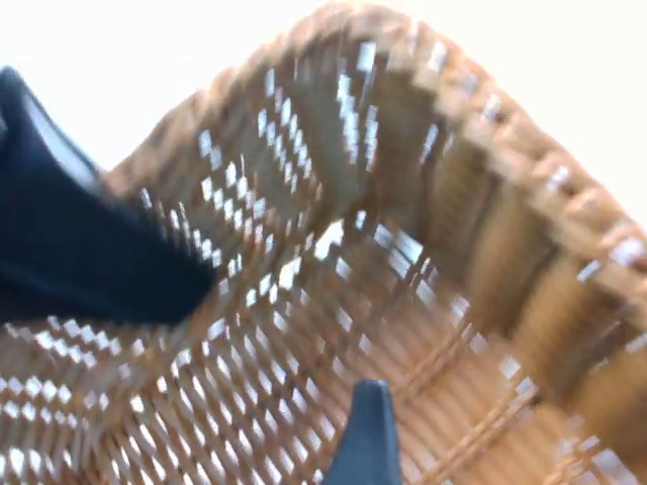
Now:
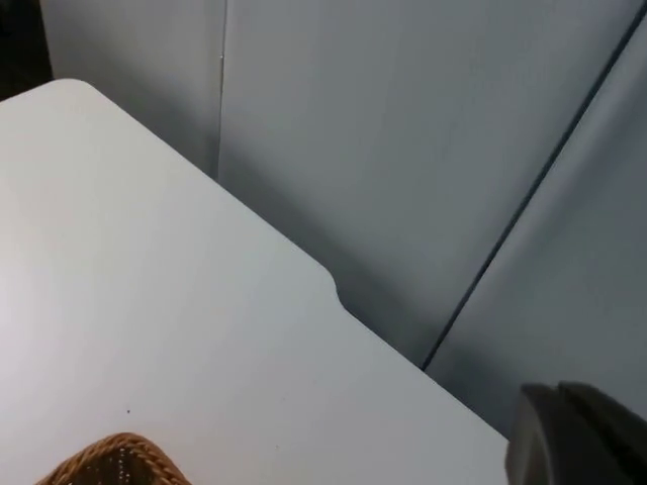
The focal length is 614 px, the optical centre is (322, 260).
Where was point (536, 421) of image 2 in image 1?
on the gripper
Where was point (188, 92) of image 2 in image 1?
out of view
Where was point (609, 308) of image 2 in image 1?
out of view
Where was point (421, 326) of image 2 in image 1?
out of view
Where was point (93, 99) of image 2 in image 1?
out of view
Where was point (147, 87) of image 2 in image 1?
out of view
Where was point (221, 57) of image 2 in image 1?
out of view
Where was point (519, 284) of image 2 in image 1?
out of view
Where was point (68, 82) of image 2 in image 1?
out of view
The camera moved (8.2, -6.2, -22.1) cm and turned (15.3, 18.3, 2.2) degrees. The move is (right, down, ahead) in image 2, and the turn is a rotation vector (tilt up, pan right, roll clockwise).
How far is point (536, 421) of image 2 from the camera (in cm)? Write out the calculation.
In image 1: it moves with the camera, so can't triangulate
Estimated depth ≈ 10.5 cm
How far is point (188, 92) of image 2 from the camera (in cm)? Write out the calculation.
In image 1: out of view, so can't triangulate
Estimated depth ≈ 84.2 cm
